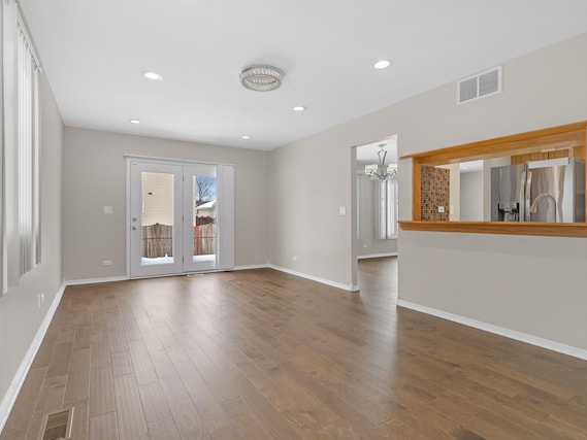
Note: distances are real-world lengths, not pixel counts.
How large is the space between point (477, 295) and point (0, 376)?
3.86 metres

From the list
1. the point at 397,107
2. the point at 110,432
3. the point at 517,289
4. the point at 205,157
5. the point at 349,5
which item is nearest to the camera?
the point at 110,432

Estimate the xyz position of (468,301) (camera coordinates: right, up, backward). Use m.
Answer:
(1.82, -0.85, -3.32)

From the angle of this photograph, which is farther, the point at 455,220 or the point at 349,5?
the point at 455,220

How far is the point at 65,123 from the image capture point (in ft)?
15.5

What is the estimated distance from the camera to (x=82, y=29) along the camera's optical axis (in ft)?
7.80

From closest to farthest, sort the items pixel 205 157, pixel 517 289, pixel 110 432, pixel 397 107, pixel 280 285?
pixel 110 432
pixel 517 289
pixel 397 107
pixel 280 285
pixel 205 157

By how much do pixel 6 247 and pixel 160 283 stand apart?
3840mm

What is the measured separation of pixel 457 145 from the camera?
3.35 meters

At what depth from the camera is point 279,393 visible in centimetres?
198

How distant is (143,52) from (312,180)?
3.46 m

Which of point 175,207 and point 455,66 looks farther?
point 175,207

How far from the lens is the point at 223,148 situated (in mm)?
6399

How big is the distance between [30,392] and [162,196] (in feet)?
13.8

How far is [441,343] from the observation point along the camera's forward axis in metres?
2.82

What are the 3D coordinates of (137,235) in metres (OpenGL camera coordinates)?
(-2.82, -0.28, -5.46)

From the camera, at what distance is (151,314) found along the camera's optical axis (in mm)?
3491

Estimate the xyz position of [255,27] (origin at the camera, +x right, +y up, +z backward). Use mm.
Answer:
(-304, 1516, -2420)

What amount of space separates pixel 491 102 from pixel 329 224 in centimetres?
278

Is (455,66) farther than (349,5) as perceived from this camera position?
Yes

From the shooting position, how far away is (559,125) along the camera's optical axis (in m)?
2.70

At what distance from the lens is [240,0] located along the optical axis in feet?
6.94

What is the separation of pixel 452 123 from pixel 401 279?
1919mm
